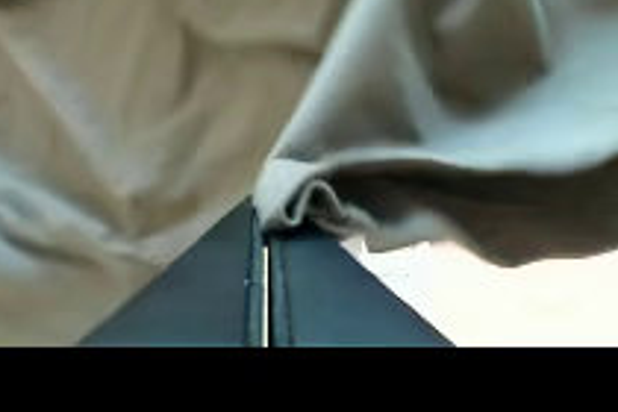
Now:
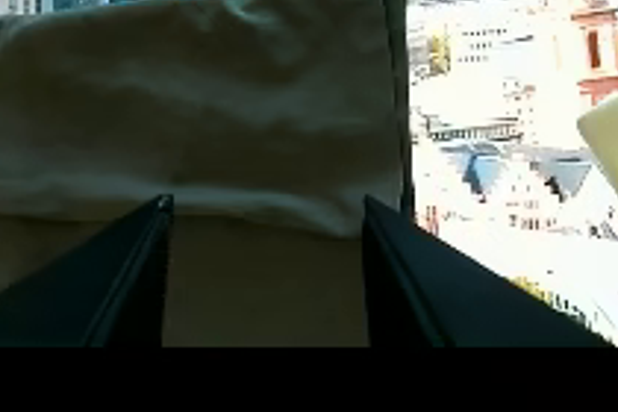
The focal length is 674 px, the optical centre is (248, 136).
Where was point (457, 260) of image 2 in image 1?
on the gripper
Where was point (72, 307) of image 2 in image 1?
on the gripper
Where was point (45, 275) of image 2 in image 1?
on the gripper
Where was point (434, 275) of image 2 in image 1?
on the gripper
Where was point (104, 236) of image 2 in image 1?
on the gripper
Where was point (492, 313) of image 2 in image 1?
on the gripper
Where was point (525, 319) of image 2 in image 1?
on the gripper
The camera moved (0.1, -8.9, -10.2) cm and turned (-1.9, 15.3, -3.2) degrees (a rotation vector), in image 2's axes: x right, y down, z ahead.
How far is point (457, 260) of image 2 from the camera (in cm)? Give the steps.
In image 1: it moves with the camera, so can't triangulate
Depth by eye ≈ 16.1 cm
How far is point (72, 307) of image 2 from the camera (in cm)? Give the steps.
In image 1: it moves with the camera, so can't triangulate
Depth by eye ≈ 13.9 cm
